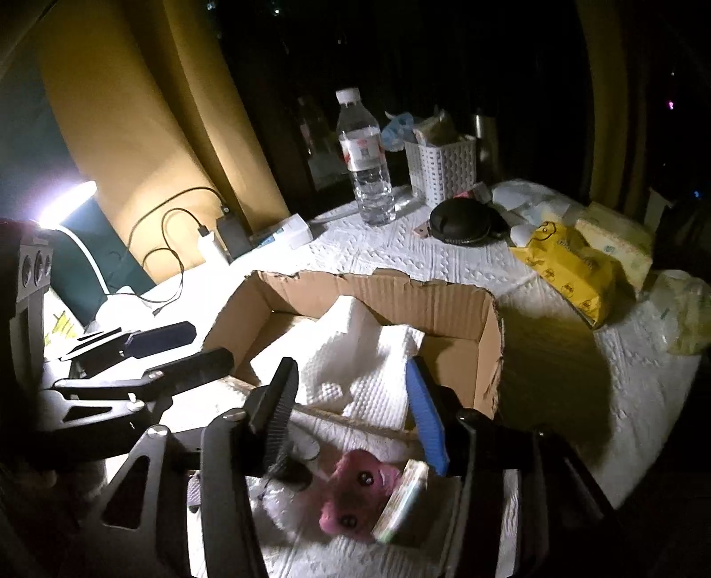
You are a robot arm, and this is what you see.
Question: Looking at this photo, what's the depth of the surface at x=449, y=465 (cm)?
Answer: approx. 6.5 cm

Question: Estimate the camera's range to the surface at x=451, y=208. Give it in cm.
Answer: approx. 35.2 cm

Question: Please tell me the depth of the surface at x=305, y=403 as seen from the camera. Give it in cm.
Answer: approx. 20.8 cm

Question: depth from camera for the surface at x=221, y=309
Give it in cm.
Answer: approx. 27.0 cm

Question: I'd like the distance from the camera to the surface at x=317, y=484. Give it in cm.
Answer: approx. 16.4 cm

